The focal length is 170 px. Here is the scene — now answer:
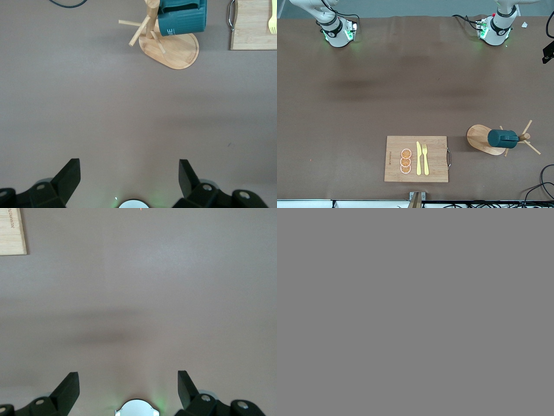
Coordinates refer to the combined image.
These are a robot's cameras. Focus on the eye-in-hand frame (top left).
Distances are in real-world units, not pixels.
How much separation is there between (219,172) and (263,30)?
55.2 centimetres

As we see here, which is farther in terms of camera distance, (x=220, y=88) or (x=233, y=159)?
(x=233, y=159)

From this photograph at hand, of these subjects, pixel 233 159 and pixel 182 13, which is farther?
pixel 233 159

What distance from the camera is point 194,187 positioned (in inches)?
4.50

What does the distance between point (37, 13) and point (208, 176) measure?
903 mm

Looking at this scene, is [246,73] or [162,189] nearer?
[246,73]

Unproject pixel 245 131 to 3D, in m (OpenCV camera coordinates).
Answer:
(0.413, 0.101, 0.649)

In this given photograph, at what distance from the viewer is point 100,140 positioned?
67.4 cm

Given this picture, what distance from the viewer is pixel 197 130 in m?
0.654

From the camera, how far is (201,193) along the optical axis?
0.329 ft

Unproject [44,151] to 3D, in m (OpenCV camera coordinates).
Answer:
(-0.396, 0.190, 0.690)

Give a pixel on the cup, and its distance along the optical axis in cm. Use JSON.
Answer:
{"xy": [181, 18], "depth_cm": 34.8}

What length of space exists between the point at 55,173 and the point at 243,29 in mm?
911

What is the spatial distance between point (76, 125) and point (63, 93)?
13.3 centimetres

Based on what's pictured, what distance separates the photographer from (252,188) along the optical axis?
0.692 metres

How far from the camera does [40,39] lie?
609mm

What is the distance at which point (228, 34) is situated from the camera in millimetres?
585

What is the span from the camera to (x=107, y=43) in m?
0.605
